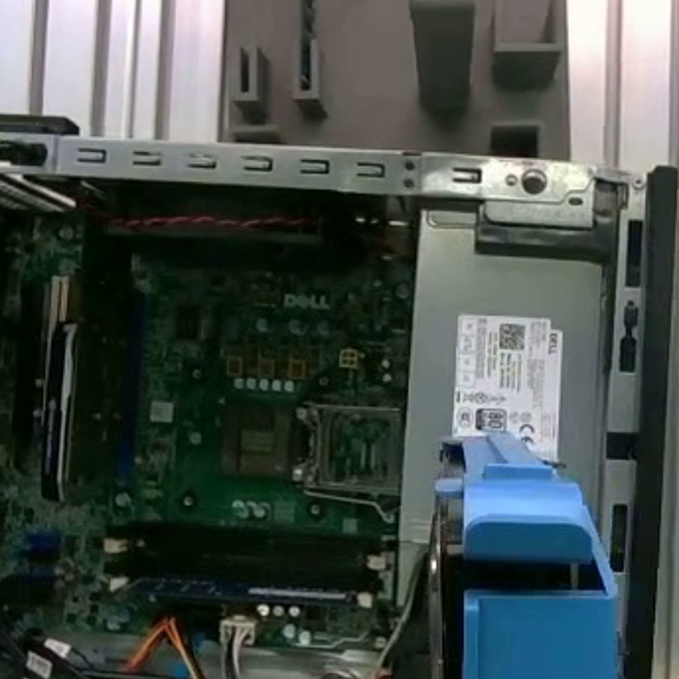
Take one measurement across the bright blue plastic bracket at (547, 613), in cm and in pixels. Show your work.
True span ≈ 2.1 cm
Edge pixels: (464, 620), (616, 608)
Span in the image = √((616 − 464)² + (620 − 608)²) = 152 px
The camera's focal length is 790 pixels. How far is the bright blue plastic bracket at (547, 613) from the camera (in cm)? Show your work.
Distance from the camera = focal length × true span ÷ span in the image = 790 × 2.1 ÷ 152 = 10.9 cm
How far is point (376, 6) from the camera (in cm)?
47.8
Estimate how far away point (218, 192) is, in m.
0.316
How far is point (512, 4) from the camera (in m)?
0.479
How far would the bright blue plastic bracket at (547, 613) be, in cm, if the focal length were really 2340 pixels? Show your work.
Distance from the camera = focal length × true span ÷ span in the image = 2340 × 2.1 ÷ 152 = 32.3 cm
